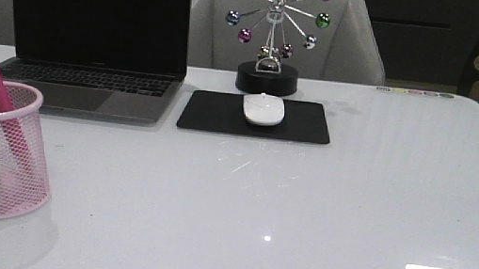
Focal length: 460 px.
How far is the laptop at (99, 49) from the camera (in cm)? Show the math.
Actual size ~ 29.5 cm
Edges: (16, 45), (186, 55)
Size in the image = sqrt((186 - 16)**2 + (55 - 45)**2) = 170 px
Distance from the camera = focal length * actual size / size in the image = 460 * 29.5 / 170 = 79.8 cm
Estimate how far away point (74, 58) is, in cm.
79.9
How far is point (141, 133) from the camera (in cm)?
59.7
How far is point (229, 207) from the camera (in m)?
0.461
